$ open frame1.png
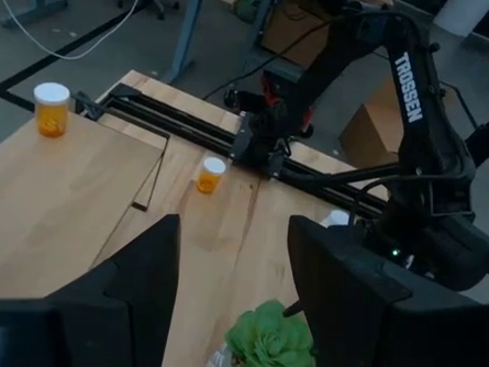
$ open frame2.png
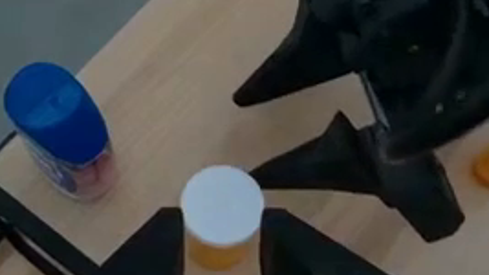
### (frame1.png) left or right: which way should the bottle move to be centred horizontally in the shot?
right

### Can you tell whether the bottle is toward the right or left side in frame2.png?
left

